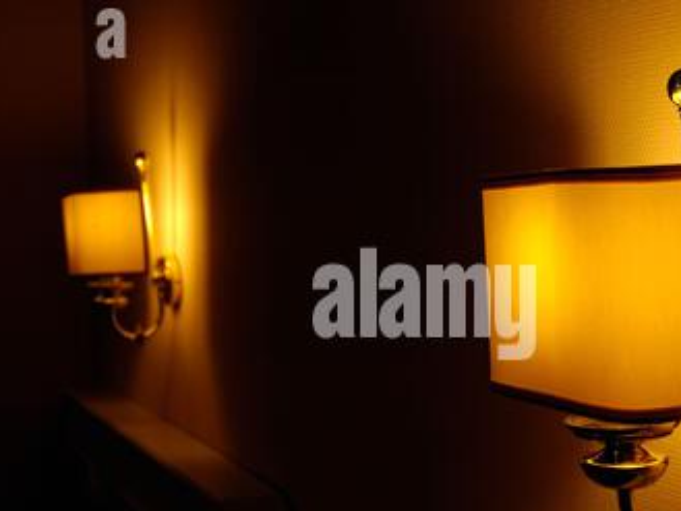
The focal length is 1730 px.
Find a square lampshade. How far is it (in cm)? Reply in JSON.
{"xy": [642, 288], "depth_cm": 129.2}
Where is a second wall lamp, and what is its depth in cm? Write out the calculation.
Location: (121, 251)
Edge pixels: (98, 191), (150, 336)
Apparent span = sqrt((150 - 98)^2 + (336 - 191)^2) = 154 px
Real span ≈ 26.9 cm
Distance from the camera = focal length * real span / apparent span = 1730 * 26.9 / 154 = 302.2 cm
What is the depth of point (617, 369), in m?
1.294
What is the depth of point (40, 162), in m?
4.037
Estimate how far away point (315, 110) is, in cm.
231.5
